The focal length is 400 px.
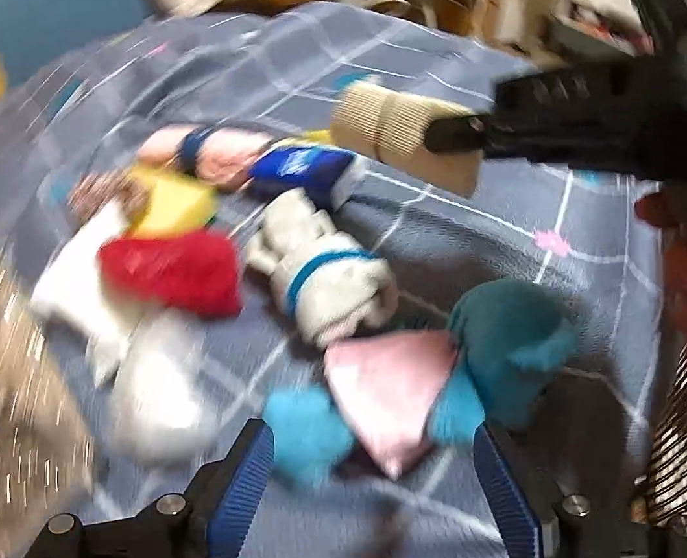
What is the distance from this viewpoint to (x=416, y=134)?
7.90 inches

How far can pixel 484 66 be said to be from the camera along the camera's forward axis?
0.507 m

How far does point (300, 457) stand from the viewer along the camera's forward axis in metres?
0.163

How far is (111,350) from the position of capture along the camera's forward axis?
205 millimetres

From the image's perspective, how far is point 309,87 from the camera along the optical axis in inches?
16.97

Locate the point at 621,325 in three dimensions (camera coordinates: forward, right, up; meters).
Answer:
(0.228, 0.193, -0.028)

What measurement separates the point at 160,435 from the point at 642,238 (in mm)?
389

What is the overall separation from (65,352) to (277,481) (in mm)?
172

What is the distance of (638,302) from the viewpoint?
24.0 cm

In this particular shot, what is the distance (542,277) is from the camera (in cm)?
25.6

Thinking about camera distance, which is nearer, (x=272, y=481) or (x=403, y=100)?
(x=272, y=481)

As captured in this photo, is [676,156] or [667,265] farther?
[667,265]

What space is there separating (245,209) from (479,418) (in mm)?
229

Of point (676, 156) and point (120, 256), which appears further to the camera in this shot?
point (120, 256)

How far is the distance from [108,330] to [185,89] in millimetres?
309

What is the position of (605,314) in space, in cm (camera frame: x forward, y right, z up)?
(23.4, 18.2, -2.1)

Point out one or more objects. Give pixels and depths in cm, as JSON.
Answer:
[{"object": "rolled white sock", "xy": [324, 268], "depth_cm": 21.3}, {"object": "yellow sponge", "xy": [178, 203], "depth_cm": 26.6}, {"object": "teal-and-pink plush toy", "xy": [401, 391], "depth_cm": 16.8}]

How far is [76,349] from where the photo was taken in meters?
0.223
